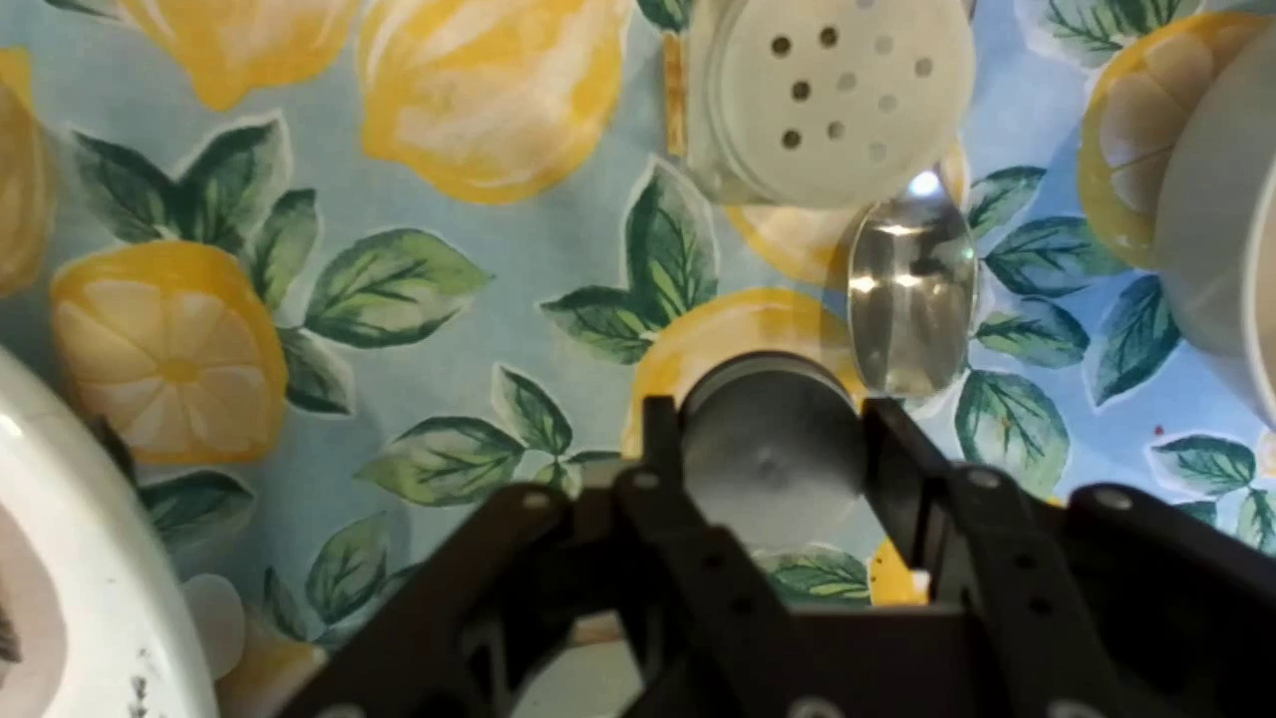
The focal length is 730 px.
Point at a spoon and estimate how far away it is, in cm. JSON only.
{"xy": [914, 262], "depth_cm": 20.2}
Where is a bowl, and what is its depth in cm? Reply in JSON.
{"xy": [1216, 210], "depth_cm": 17.0}
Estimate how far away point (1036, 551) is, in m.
0.098
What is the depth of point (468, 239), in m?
0.219
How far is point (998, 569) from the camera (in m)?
0.095
